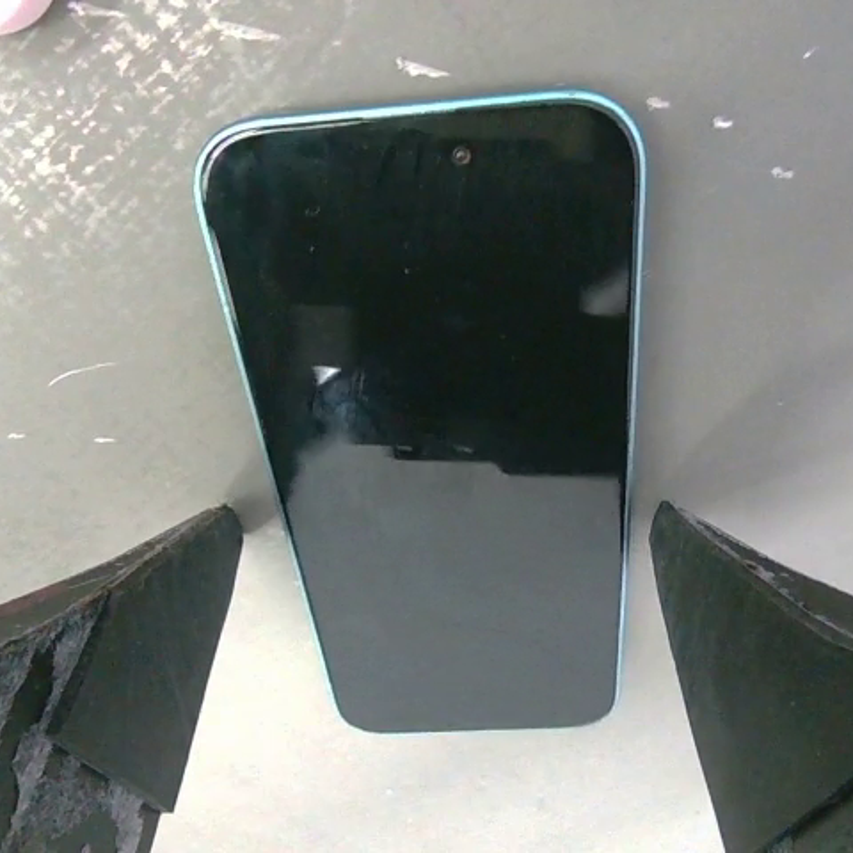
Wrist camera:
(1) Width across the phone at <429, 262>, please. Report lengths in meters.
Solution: 0.071
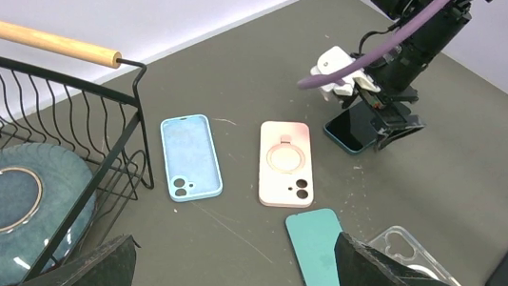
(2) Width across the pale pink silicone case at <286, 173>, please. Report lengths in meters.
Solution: 0.075
